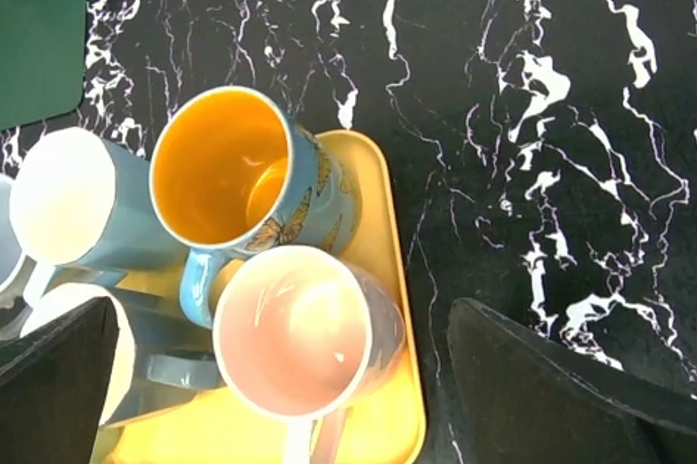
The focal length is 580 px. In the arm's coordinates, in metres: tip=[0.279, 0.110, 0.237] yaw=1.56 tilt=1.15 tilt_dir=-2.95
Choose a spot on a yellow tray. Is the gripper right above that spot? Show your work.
Yellow tray: pixel (208, 444)
Where the gripper would land: (442, 347)
Error right in the picture ≈ -0.160 m
Error up in the picture ≈ -0.061 m
Picture right, in the arm's axes = (cos(yaw), sin(yaw)) = (cos(1.56), sin(1.56)) = (0.011, 1.000)
Picture up, in the arm's axes = (-sin(yaw), cos(yaw)) = (-1.000, 0.011)
Move = error right × picture right + error up × picture up = -0.160 × (0.011, 1.000) + (-0.061) × (-1.000, 0.011) = (0.059, -0.161) m
New position = tip + move = (0.279, 0.110) + (0.059, -0.161) = (0.338, -0.051) m
Distance to move = √(0.059² + (-0.161)²) = 0.171 m
Lined up (within 0.02 m)? 0.171 ≥ 0.02, so no
